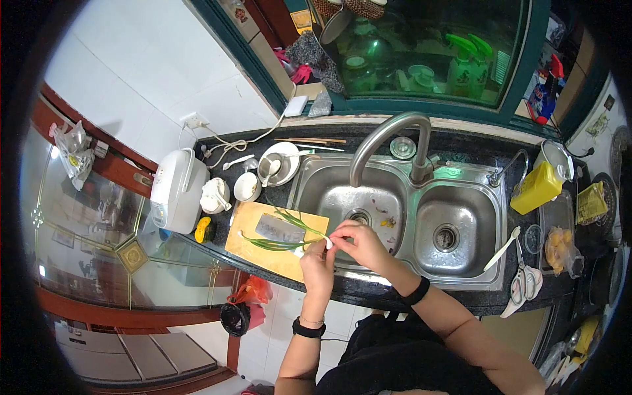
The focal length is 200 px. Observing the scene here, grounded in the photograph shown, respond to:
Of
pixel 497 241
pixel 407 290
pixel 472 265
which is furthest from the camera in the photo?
pixel 472 265

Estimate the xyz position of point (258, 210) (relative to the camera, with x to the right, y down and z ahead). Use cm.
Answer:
(-23.9, 4.9, 66.6)

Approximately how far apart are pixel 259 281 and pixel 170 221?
0.91 m

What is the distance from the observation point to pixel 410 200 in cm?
57.3

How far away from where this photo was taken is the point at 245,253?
63.7 cm

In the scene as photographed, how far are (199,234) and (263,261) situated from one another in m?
0.30

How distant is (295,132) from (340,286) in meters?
0.55

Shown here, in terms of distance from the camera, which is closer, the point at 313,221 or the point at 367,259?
the point at 367,259

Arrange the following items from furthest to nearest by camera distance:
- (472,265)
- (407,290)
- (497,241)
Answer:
(472,265) → (497,241) → (407,290)

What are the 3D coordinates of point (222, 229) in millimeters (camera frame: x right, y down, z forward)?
(-413, 131, 709)

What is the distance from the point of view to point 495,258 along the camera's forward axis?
16.49 inches

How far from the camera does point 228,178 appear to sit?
80.1 cm

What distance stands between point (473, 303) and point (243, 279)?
57.42 inches

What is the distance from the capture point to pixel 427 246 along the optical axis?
2.137 feet

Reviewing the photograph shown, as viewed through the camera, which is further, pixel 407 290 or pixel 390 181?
pixel 390 181

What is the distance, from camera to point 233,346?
1.23m

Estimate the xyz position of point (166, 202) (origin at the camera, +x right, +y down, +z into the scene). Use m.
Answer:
(-0.632, 0.024, 0.601)

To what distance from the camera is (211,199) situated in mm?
670

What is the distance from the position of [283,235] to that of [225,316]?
103.8 centimetres

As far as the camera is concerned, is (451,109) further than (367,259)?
Yes

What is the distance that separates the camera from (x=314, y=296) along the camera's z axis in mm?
344

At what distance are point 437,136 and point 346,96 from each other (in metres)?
0.31

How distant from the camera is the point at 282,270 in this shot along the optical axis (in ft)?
1.91
